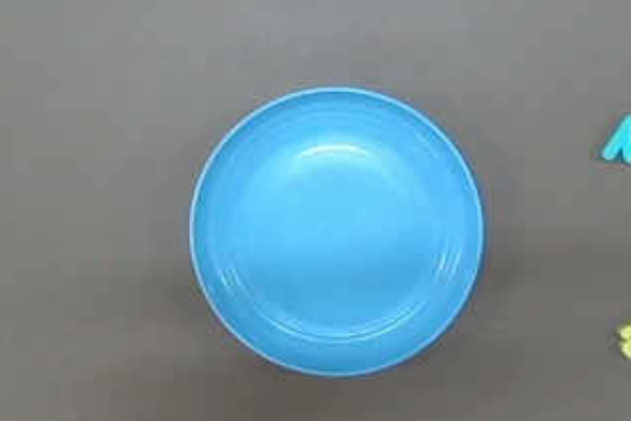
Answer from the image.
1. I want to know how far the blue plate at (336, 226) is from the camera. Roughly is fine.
around 54 cm
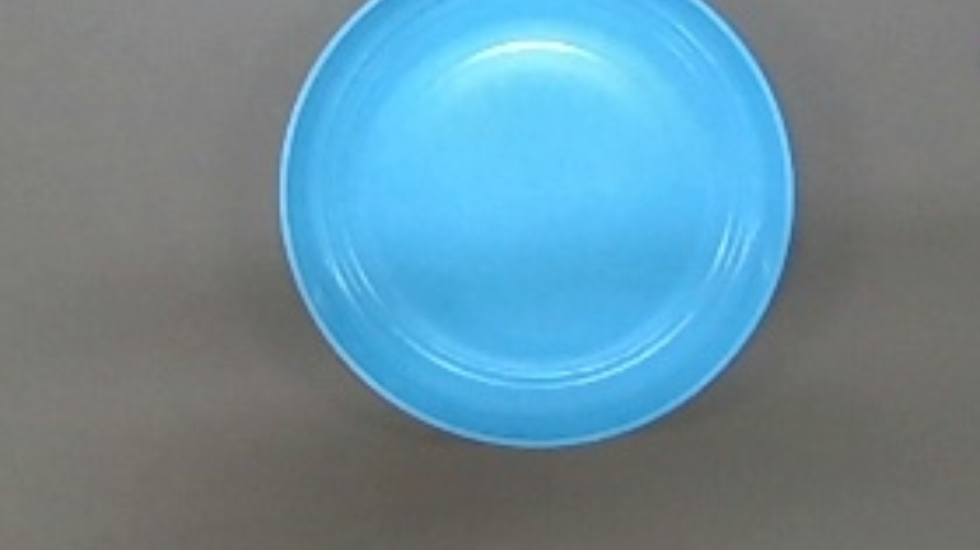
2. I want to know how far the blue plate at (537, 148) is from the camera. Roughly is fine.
around 54 cm
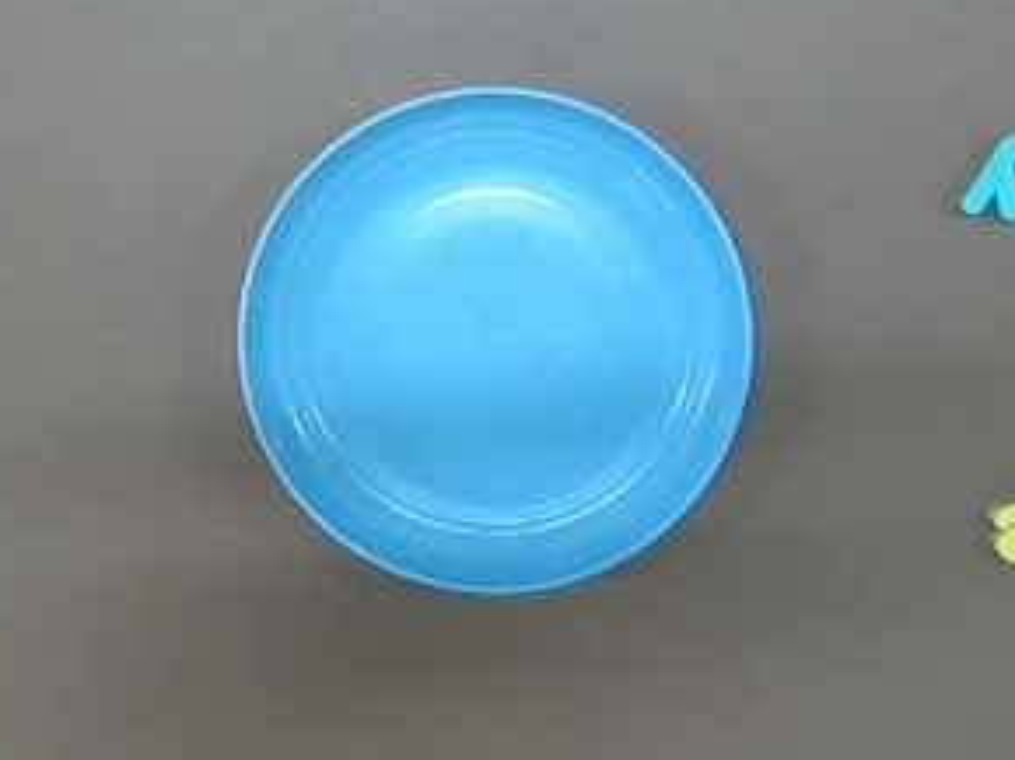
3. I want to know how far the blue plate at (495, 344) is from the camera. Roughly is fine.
around 54 cm
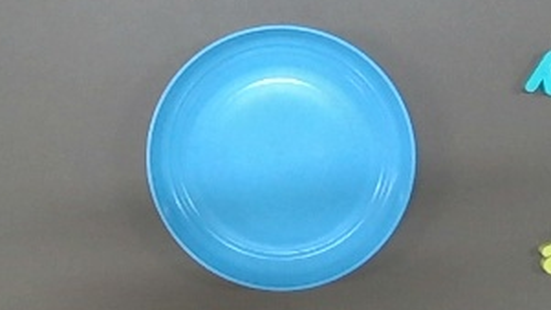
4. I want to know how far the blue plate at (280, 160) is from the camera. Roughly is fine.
around 54 cm
